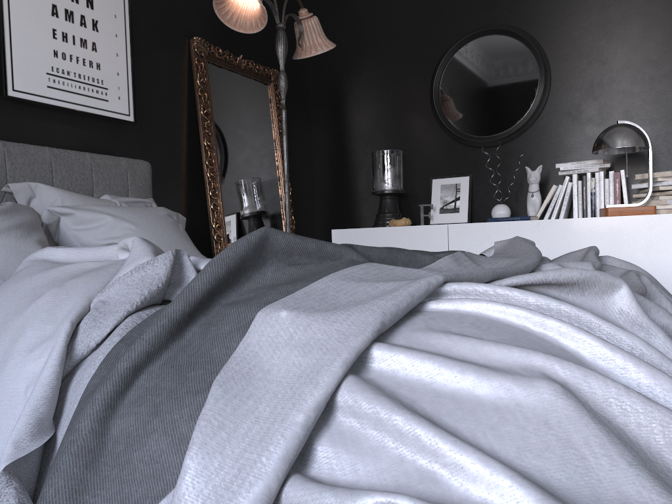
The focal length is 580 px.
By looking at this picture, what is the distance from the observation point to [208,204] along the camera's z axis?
12.7ft

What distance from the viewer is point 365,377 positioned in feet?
2.60

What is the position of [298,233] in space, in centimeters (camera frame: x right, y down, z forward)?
(-32, -26, 505)

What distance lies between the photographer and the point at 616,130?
3489mm

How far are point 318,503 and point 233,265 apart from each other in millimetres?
558

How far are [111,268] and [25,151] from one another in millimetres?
1614

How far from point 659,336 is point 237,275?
940 mm

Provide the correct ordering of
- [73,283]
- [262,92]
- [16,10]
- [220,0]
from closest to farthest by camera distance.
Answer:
[73,283]
[16,10]
[220,0]
[262,92]

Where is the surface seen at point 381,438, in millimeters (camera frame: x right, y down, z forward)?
(55, 210, 699)

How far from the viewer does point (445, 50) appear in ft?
15.1

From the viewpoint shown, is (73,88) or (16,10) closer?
(16,10)

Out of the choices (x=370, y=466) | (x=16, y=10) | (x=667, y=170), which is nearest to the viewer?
(x=370, y=466)

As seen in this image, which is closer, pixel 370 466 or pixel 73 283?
pixel 370 466

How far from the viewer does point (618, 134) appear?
3465 millimetres

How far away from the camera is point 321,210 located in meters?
5.27

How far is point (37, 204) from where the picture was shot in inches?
105

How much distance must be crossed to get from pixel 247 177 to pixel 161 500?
366 centimetres

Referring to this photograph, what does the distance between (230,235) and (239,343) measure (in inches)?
126

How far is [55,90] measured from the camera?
2972 millimetres

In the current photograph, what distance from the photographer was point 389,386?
30.5 inches

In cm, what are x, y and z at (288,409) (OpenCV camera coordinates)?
(-6, 18, 73)

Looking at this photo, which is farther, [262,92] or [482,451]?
[262,92]

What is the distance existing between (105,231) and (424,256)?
1.58m
